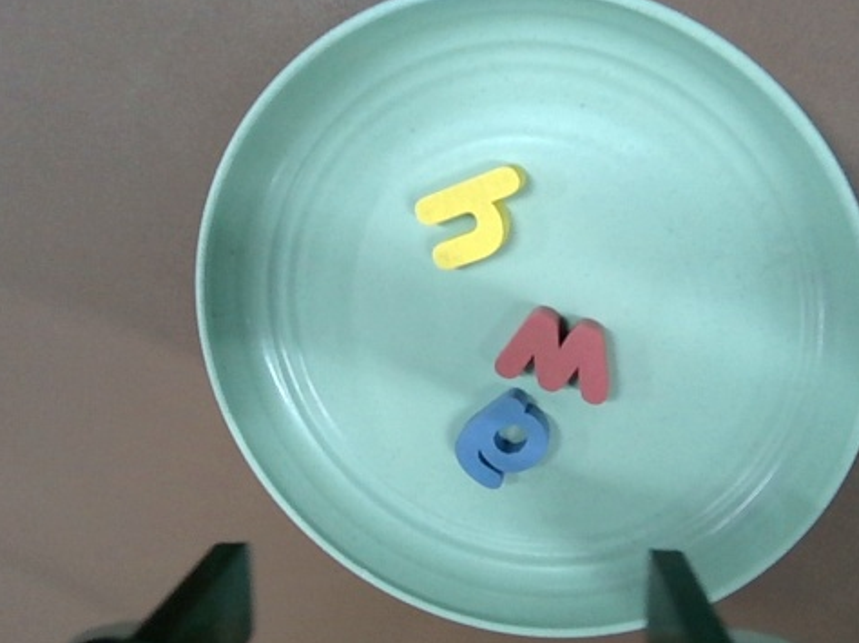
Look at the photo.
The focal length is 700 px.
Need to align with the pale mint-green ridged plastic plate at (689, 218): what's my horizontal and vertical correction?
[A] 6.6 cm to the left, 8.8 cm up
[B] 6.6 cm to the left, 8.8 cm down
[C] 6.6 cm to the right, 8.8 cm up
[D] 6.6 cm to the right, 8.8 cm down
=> [C]
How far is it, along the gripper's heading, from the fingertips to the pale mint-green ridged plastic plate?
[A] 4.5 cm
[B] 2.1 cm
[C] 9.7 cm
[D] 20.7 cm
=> [A]
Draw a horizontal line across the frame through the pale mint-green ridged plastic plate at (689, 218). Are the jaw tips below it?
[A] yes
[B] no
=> [A]
